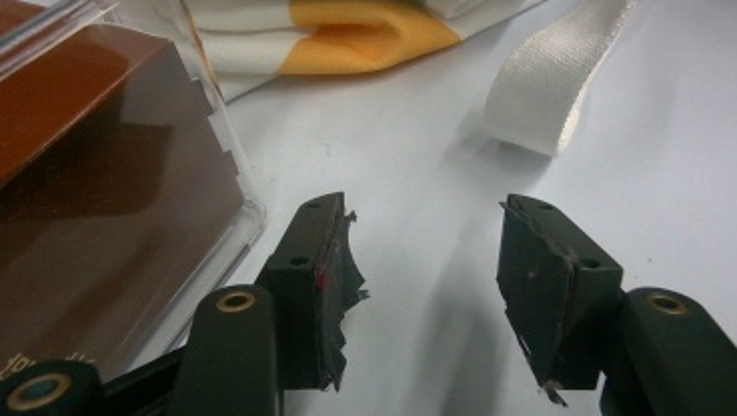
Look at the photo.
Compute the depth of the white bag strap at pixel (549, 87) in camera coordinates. 0.108 meters
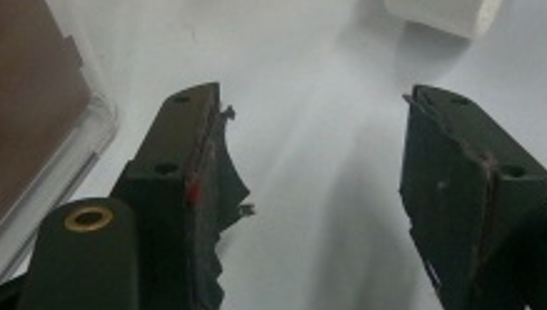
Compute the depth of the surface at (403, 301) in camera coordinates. 0.113 meters
